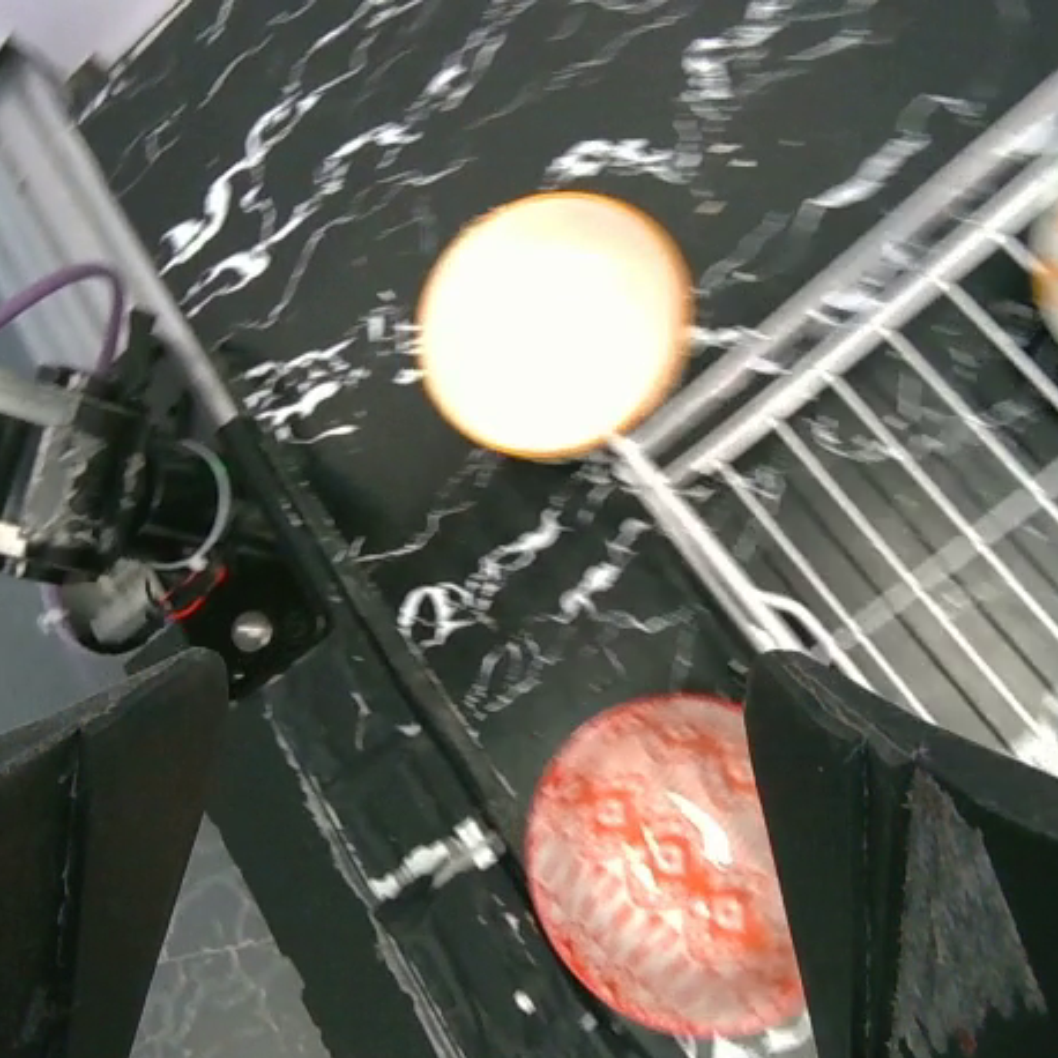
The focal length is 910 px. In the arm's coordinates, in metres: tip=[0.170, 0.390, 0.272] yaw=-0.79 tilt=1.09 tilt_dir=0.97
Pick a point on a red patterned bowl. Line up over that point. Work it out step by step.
Red patterned bowl: pixel (654, 878)
Spot straight below the gripper: (678, 696)
Gap right in the image ≈ -0.019 m
Gap up in the image ≈ -0.072 m
Image right, in the arm's axes = (cos(yaw), sin(yaw)) = (cos(-0.79), sin(-0.79)) = (0.704, -0.710)
Image up, in the arm's axes = (-sin(yaw), cos(yaw)) = (0.710, 0.704)
Move = gap right × image right + gap up × image up = -0.019 × (0.704, -0.710) + (-0.072) × (0.710, 0.704) = (-0.064, -0.037) m
Target = tip + move = (0.170, 0.390) + (-0.064, -0.037) = (0.106, 0.353) m
Distance to move = √((-0.064)² + (-0.037)²) = 0.074 m
Lined up to begin with (within 0.02 m)? 0.074 ≥ 0.02, so no
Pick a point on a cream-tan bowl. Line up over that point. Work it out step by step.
Cream-tan bowl: pixel (557, 306)
Spot straight below the gripper: (678, 696)
Gap right in the image ≈ -0.046 m
Gap up in the image ≈ 0.161 m
Image right, in the arm's axes = (cos(yaw), sin(yaw)) = (cos(-0.79), sin(-0.79)) = (0.704, -0.710)
Image up, in the arm's axes = (-sin(yaw), cos(yaw)) = (0.710, 0.704)
Move = gap right × image right + gap up × image up = -0.046 × (0.704, -0.710) + 0.161 × (0.710, 0.704) = (0.082, 0.146) m
Target = tip + move = (0.170, 0.390) + (0.082, 0.146) = (0.252, 0.536) m
Distance to move = √(0.082² + 0.146²) = 0.167 m
Lined up to begin with (within 0.02 m)? 0.167 ≥ 0.02, so no
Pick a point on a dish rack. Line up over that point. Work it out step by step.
Dish rack: pixel (911, 502)
Spot straight below the gripper: (678, 696)
Gap right in the image ≈ 0.088 m
Gap up in the image ≈ 0.077 m
Image right, in the arm's axes = (cos(yaw), sin(yaw)) = (cos(-0.79), sin(-0.79)) = (0.704, -0.710)
Image up, in the arm's axes = (-sin(yaw), cos(yaw)) = (0.710, 0.704)
Move = gap right × image right + gap up × image up = 0.088 × (0.704, -0.710) + 0.077 × (0.710, 0.704) = (0.117, -0.008) m
Target = tip + move = (0.170, 0.390) + (0.117, -0.008) = (0.287, 0.382) m
Distance to move = √(0.117² + (-0.008)²) = 0.117 m
Lined up to begin with (within 0.02 m)? 0.117 ≥ 0.02, so no
